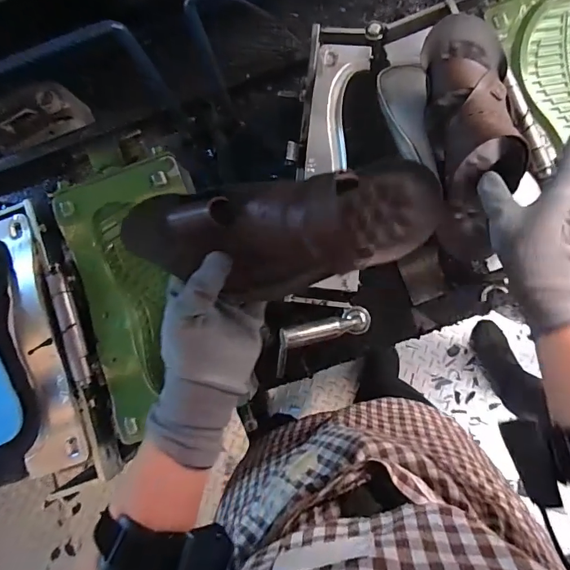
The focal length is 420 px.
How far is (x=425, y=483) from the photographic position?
0.388 meters

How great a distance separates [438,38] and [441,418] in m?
0.510

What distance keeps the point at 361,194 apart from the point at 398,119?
20.0 centimetres

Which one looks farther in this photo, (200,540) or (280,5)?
(280,5)

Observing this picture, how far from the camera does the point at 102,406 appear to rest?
0.560 metres

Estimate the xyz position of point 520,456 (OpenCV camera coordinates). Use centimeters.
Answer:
(19.9, 14.2, 36.3)

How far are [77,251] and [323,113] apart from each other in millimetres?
361

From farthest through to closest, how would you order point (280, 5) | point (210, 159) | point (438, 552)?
1. point (280, 5)
2. point (210, 159)
3. point (438, 552)

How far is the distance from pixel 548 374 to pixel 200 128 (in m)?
0.589

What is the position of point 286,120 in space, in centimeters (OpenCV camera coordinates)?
(0.3, -29.7, 72.3)

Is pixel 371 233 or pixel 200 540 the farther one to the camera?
pixel 371 233

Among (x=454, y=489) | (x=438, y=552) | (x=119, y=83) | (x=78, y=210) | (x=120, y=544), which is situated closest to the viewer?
(x=438, y=552)

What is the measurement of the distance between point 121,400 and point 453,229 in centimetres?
44.4

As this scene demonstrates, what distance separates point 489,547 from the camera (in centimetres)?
25.0

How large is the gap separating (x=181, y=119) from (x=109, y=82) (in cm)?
104.3

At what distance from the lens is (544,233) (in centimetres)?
37.9

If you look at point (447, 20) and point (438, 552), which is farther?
point (447, 20)

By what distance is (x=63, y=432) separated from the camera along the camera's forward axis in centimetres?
54.1

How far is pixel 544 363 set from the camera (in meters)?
0.369

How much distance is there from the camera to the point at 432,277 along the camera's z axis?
654 mm

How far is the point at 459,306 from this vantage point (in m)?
0.655

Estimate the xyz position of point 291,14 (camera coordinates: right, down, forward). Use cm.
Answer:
(2.3, -88.8, 129.0)

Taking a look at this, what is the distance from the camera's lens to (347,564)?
24.9 centimetres
